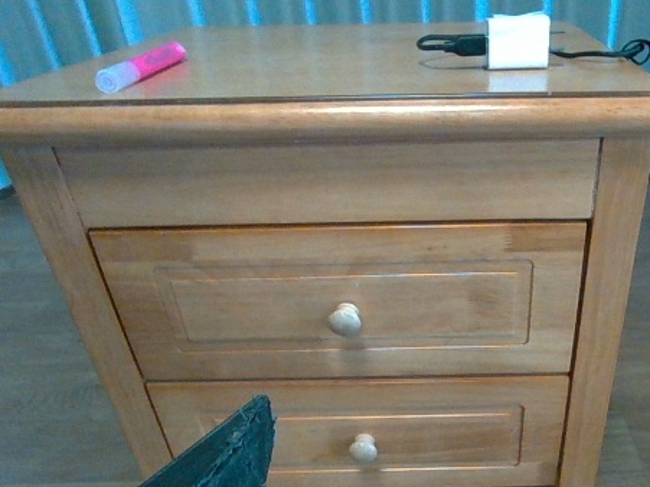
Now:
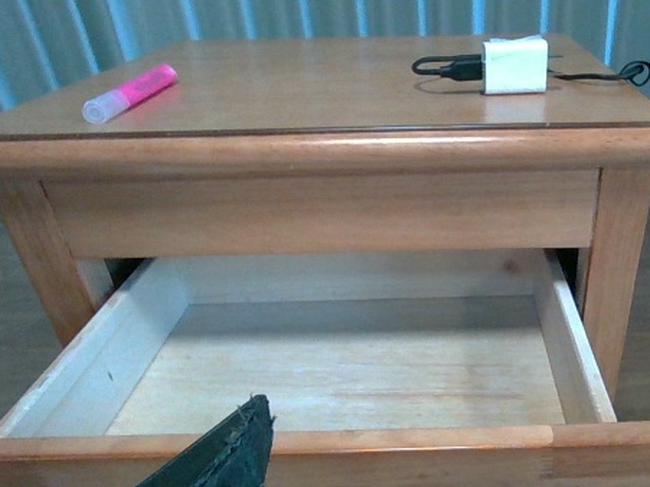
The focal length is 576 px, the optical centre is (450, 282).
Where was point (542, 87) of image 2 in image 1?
[544, 63]
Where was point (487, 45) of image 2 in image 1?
[491, 21]
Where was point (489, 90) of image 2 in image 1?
[492, 65]
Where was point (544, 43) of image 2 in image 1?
[546, 19]
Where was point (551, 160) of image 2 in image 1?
[552, 129]
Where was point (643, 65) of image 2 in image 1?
[643, 44]
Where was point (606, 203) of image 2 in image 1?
[606, 174]
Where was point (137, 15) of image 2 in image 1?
[143, 10]
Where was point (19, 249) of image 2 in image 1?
[31, 218]
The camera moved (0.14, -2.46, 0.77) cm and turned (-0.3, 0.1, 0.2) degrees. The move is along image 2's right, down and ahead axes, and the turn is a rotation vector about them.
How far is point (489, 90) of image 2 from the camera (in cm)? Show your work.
Same point in image 1: (492, 65)
Lens distortion: small
With the camera's turn undone = (492, 65) rotated by (0.3, -0.1, -0.2) degrees = (490, 61)
Shift in y = 61 - 90 = -29 px
Pixels from centre = 61 - 282 = -221 px
Depth = (focal length · move down - pixels from centre · move ahead) / shift = (576 · (-2.46) - (-221) · 0.77) / (-29) = (-1416.96 - (-170.17)) / (-29) = -1246.79 / (-29) = 43.0 cm
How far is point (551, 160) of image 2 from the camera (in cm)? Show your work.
Same point in image 1: (552, 129)
Lens distortion: small
With the camera's turn undone = (552, 129) rotated by (0.3, -0.1, -0.2) degrees = (551, 125)
Shift in y = 125 - 160 = -35 px
Pixels from centre = 125 - 282 = -157 px
Depth = (focal length · move down - pixels from centre · move ahead) / shift = (576 · (-2.46) - (-157) · 0.77) / (-35) = (-1416.96 - (-120.89)) / (-35) = -1296.07 / (-35) = 37.0 cm
